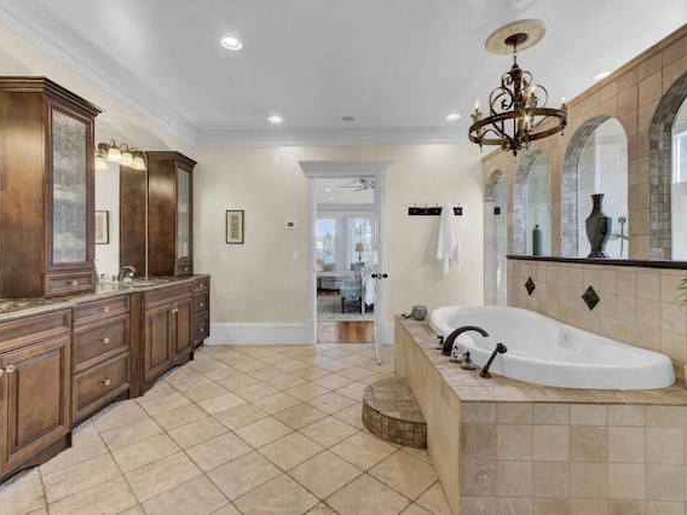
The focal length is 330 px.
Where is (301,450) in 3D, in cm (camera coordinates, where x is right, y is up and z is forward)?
(-24, -112, 190)

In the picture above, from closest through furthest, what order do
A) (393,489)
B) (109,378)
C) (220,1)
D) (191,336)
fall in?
(393,489) → (220,1) → (109,378) → (191,336)

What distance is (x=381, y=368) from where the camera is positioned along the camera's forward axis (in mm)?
3223

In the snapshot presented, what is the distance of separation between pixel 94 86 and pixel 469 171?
12.4ft

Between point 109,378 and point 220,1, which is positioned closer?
point 220,1

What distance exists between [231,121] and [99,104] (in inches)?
51.7

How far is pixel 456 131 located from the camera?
3867 millimetres

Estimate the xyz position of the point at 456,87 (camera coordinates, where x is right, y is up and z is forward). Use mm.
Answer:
(1022, 1531, 2907)

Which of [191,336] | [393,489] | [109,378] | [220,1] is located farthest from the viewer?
[191,336]

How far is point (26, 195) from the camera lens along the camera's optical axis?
2011 millimetres

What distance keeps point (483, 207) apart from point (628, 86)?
1.99m

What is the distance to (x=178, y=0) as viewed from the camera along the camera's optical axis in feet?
6.34

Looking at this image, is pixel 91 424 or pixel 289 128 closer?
pixel 91 424

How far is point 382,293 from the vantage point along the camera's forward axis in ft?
12.1

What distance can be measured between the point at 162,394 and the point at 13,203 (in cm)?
167

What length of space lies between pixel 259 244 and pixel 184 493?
282cm

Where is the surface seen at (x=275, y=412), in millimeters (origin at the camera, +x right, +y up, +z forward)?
(-487, -1114, 2348)

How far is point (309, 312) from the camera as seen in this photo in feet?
13.3

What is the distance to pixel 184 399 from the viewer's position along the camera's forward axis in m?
2.60

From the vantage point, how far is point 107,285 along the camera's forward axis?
2.75m

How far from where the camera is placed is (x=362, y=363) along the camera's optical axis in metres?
3.36

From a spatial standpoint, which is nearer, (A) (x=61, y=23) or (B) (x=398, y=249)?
(A) (x=61, y=23)

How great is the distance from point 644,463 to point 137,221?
417 cm
